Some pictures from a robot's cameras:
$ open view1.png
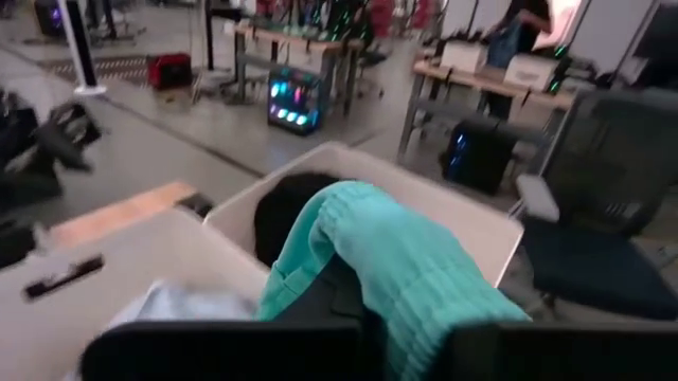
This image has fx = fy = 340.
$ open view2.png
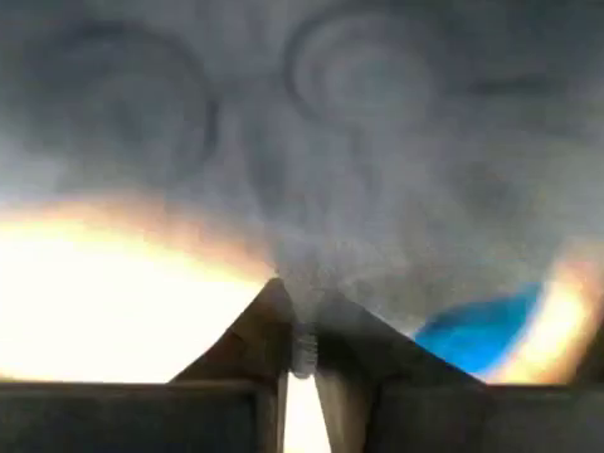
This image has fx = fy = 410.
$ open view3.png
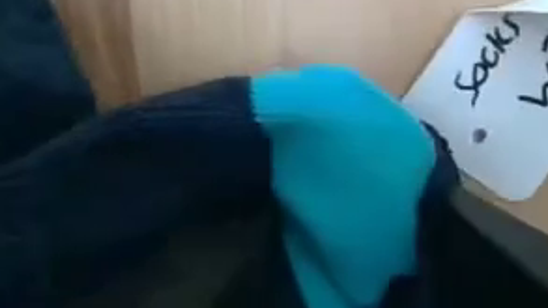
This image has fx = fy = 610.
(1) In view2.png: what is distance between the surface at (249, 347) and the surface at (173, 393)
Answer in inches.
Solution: Around 1.3 inches
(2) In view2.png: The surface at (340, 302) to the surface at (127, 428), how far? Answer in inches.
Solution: Around 2.3 inches
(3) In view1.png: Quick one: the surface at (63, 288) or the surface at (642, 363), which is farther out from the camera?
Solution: The surface at (63, 288)
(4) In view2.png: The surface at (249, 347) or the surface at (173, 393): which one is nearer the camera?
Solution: The surface at (173, 393)
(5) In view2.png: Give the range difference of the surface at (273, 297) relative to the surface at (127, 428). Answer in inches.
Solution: Around 2.2 inches
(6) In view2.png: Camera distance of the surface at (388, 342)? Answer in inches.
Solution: Around 2.7 inches
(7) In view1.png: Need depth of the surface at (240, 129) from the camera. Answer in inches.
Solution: Around 133.6 inches
